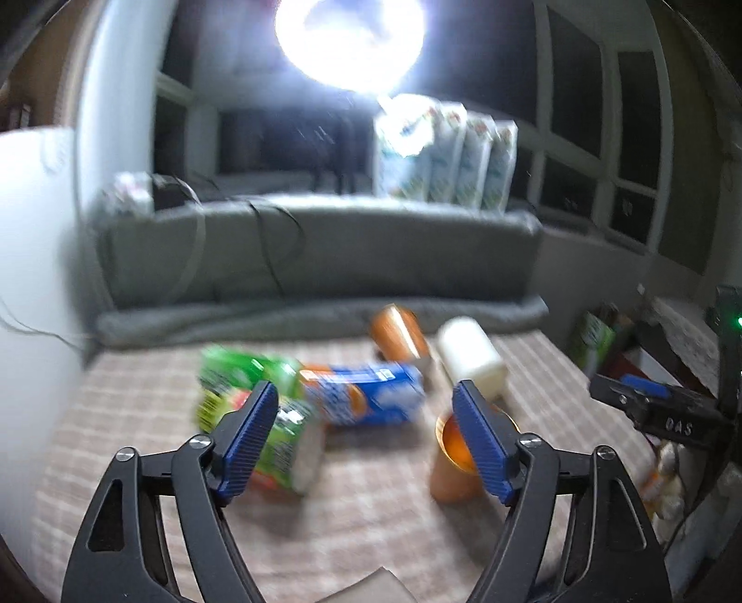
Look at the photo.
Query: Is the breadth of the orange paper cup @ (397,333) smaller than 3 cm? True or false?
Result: false
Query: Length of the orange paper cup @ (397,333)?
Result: 10.3 cm
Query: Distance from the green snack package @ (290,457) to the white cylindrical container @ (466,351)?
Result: 24.0 cm
